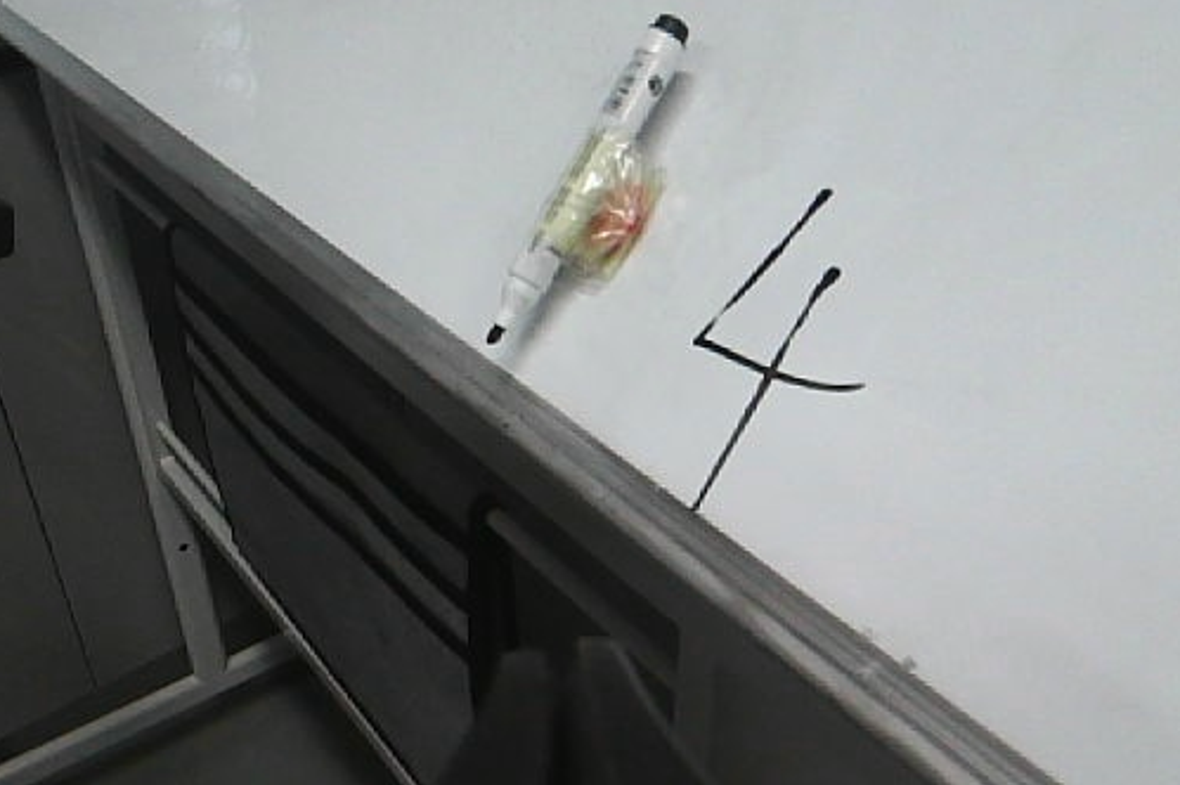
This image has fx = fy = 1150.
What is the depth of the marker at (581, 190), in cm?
39.3
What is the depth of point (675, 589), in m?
0.351
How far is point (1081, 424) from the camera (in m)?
0.297
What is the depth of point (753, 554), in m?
0.336
